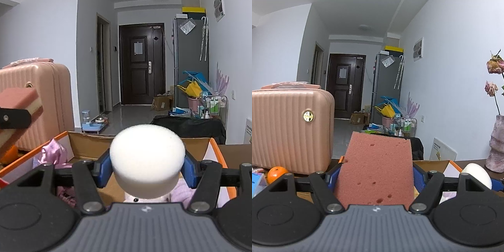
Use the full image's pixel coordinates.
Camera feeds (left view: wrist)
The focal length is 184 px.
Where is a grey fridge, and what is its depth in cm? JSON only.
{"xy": [190, 62], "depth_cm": 280.8}
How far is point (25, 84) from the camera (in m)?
0.368
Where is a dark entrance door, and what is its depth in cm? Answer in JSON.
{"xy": [141, 69], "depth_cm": 468.0}
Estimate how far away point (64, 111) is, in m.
0.462
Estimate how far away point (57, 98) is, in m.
0.424
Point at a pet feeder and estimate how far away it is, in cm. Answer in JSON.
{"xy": [95, 125], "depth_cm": 282.2}
